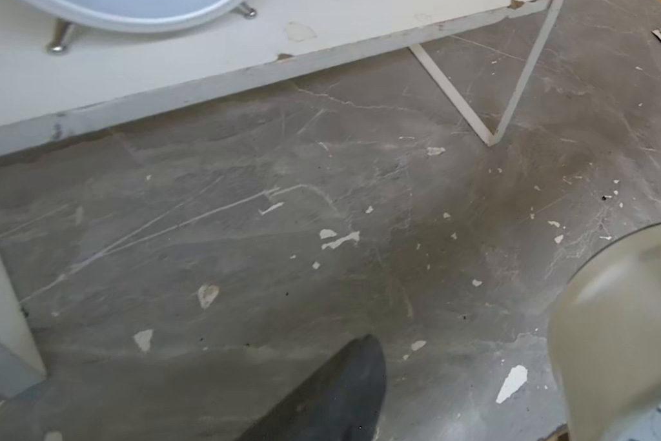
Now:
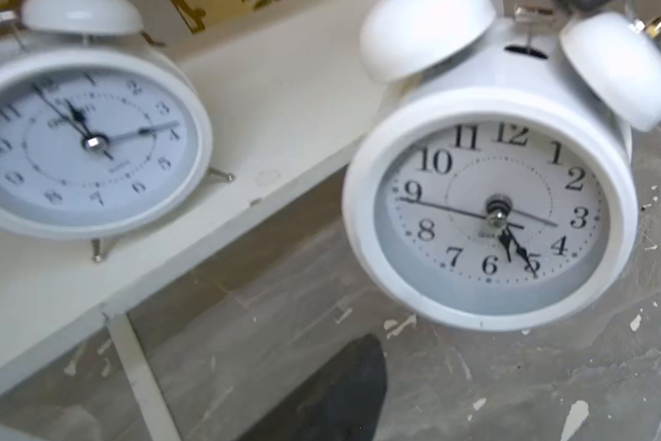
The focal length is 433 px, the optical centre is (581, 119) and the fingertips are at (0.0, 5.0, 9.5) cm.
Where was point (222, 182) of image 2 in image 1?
[240, 14]
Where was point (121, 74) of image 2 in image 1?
out of view
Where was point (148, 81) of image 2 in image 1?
out of view
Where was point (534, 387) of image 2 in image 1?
[477, 341]
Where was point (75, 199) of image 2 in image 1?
out of view
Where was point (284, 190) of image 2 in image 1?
[319, 55]
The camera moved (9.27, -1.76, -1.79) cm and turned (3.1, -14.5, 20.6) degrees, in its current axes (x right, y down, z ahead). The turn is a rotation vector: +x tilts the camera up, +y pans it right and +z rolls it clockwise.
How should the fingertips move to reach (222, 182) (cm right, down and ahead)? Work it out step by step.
Match in image 1: (240, 14)
Lens distortion: small
Corrected for the turn = (240, 14) rotated by (-3.1, 14.5, -20.6) degrees = (382, 141)
Parallax in x = 382 - 222 = 160 px
Pixels from centre = 382 - 581 = -199 px
Depth = (focal length * move right - pixels from centre * move ahead) / parallax = (433 * 9.27 - (-199) * (-1.79)) / 160 = (4013.91 - 356.21) / 160 = 3657.7 / 160 = 22.9 cm
Right of the camera ~ -19.0 cm
Down from the camera ~ 3.1 cm
From the fingertips = (right, down, depth) - fingertips = (-19.0, 3.1, 22.9) - (0.0, 5.0, 9.5) = (-19.0, -1.9, 13.4) cm
Would the fingertips close on that exact spot? no
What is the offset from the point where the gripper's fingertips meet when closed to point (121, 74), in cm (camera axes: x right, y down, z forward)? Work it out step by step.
Match in image 1: out of view, so can't triangulate
Depth by eye ~ 18.3 cm
Right of the camera = (x - centre x) * depth / focal length = (121 - 581) * 18.3 / 433 = -19.4 cm
Down from the camera = (y - centre y) * depth / focal length = (74 - 119) * 18.3 / 433 = -1.9 cm
From the fingertips = (right, down, depth) - fingertips = (-19.4, -1.9, 18.3) - (0.0, 5.0, 9.5) = (-19.4, -6.9, 8.8) cm
Would the fingertips close on that exact spot? no
